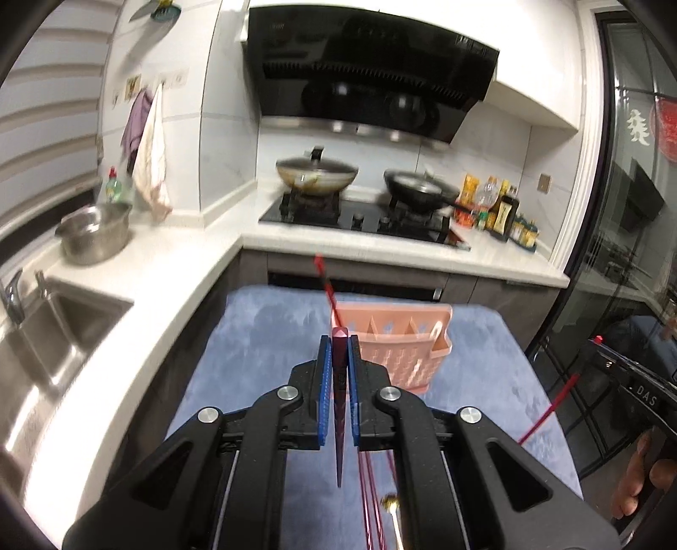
- distance from camera to the spot at (x=508, y=257): 0.893 m
- distance from camera to the spot at (x=422, y=132): 1.015 m
- distance from camera to the spot at (x=392, y=399): 0.075 m
- distance from camera to the spot at (x=350, y=323): 0.374 m
- distance from camera to the spot at (x=389, y=257): 0.772 m
